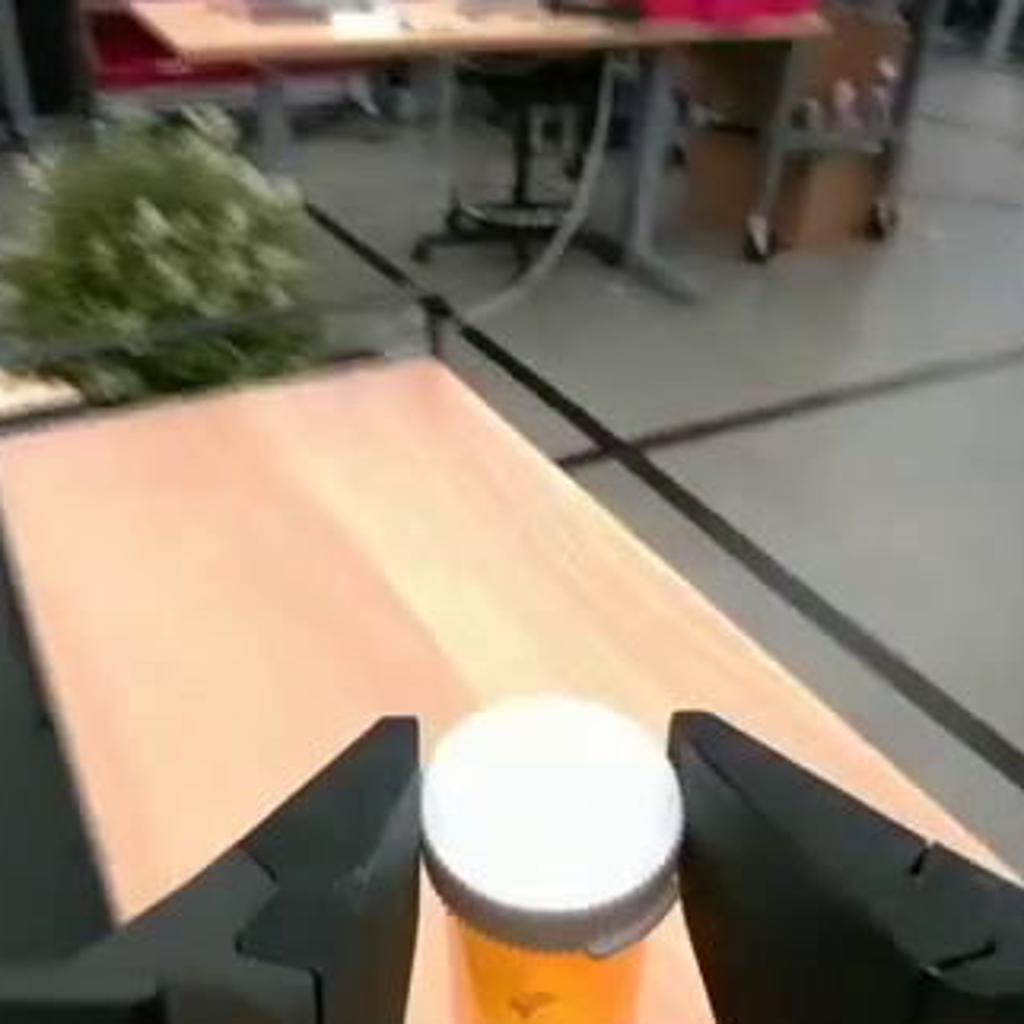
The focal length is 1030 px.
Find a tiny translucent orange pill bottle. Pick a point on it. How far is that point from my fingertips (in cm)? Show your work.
Where the fingertips would meet: at (540, 751), depth ≈ 10.9 cm
Tiny translucent orange pill bottle: at (551, 796), depth ≈ 9.9 cm
Ahead = object depth − fingertip depth = 9.9 − 10.9 = -1.0 cm
Right of the fingertips ≈ 0.0 cm
Down from the fingertips ≈ 0.3 cm
Distance = √(ahead² + right² + down²) = √((-1.0)² + 0.0² + 0.3²) = 1.0 cm
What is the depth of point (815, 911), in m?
0.071
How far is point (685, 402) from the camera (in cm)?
249.5
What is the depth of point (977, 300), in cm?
306.1
